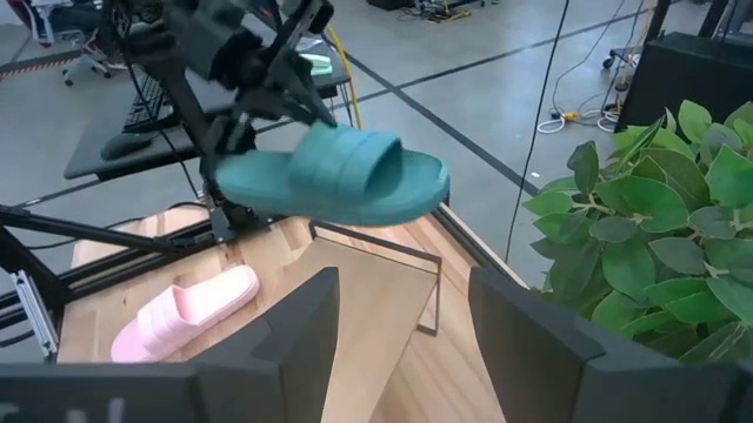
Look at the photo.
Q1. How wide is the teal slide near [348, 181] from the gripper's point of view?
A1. around 8.9 cm

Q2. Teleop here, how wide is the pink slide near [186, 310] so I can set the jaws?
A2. around 9.5 cm

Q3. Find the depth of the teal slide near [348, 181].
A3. around 31.4 cm

